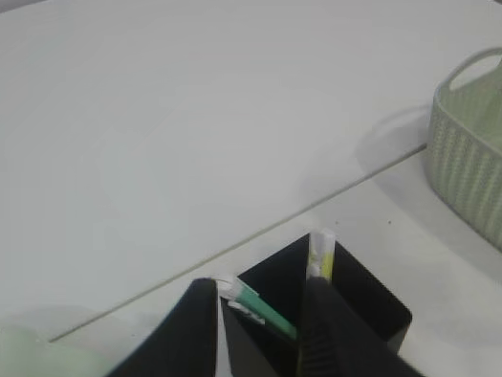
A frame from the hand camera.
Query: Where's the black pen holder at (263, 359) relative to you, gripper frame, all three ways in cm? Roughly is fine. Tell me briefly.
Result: 0 cm right, 9 cm down and 8 cm forward.
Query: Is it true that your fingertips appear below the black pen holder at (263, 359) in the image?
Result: No.
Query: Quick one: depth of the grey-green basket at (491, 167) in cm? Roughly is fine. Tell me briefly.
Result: It's roughly 34 cm from the lens.
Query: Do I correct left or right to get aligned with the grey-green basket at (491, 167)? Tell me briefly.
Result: Going by the photo, right.
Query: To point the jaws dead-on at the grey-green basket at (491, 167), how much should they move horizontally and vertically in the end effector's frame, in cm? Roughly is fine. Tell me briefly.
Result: It's 17 cm right and 4 cm down.
